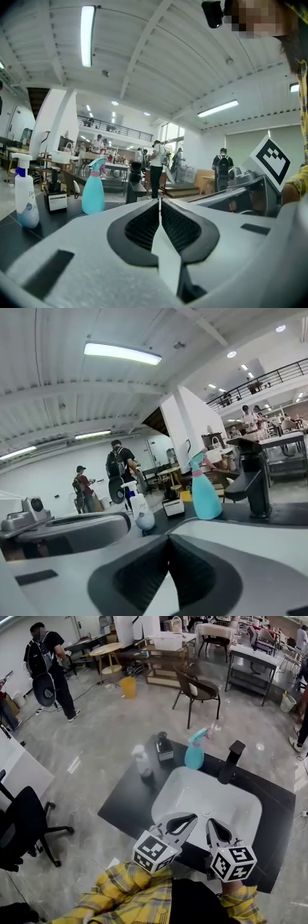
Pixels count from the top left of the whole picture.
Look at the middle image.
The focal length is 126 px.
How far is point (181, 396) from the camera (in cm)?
289.8
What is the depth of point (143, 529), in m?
0.422
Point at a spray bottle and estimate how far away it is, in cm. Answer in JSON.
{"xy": [206, 490], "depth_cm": 37.8}
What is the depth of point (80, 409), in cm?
270.9
